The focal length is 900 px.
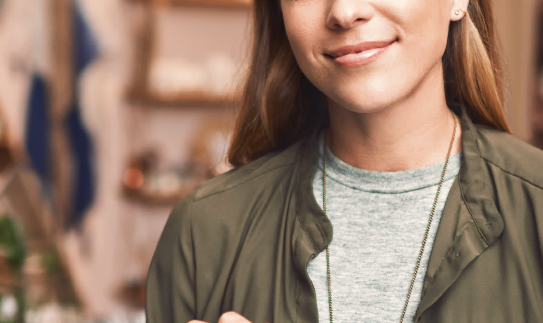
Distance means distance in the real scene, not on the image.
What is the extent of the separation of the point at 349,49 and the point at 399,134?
157mm

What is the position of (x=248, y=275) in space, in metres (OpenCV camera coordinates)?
(-0.03, 0.15, 1.17)

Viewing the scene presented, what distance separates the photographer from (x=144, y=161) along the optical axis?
4.86 metres

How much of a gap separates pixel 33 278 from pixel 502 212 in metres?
1.34

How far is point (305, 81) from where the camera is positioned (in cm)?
130

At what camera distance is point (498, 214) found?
1.13 metres

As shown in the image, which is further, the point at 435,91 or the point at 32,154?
the point at 32,154

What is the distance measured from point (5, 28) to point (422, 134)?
3.67 m

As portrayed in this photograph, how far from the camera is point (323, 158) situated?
1264 mm

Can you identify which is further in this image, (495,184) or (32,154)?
(32,154)

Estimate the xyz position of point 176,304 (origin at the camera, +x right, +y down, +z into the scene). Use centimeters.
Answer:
(-13, 19, 117)

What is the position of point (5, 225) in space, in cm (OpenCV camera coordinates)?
(-60, 15, 199)

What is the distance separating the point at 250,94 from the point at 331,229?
0.26 metres

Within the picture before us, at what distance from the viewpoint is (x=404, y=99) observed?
44.8 inches

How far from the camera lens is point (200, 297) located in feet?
3.86

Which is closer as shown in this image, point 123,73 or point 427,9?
point 427,9

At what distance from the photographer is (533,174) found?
1.14 m

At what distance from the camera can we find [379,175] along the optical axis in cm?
119

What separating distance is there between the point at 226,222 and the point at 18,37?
3.57m

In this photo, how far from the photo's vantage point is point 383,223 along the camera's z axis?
118 centimetres

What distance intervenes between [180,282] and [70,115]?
3.57 m
